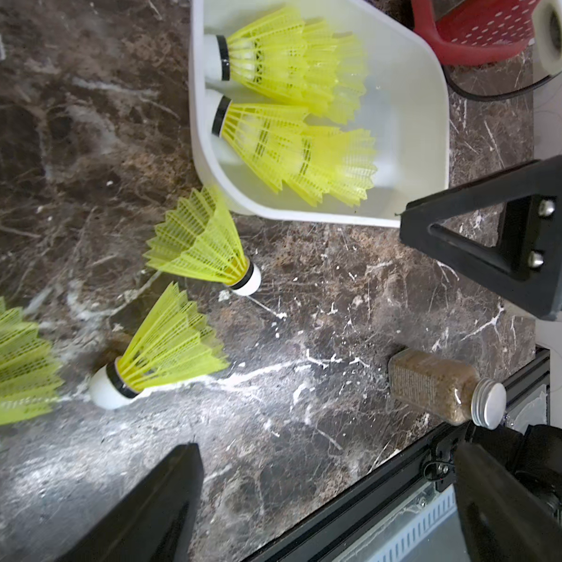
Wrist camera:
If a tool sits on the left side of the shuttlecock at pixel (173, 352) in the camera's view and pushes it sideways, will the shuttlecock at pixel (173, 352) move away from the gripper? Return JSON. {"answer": "no"}
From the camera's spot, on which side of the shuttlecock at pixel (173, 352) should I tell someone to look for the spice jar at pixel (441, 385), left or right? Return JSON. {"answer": "right"}
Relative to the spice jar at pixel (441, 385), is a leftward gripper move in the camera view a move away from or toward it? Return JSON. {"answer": "away from"}
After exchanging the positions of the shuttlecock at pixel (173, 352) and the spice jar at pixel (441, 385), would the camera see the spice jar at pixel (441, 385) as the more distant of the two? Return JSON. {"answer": "no"}
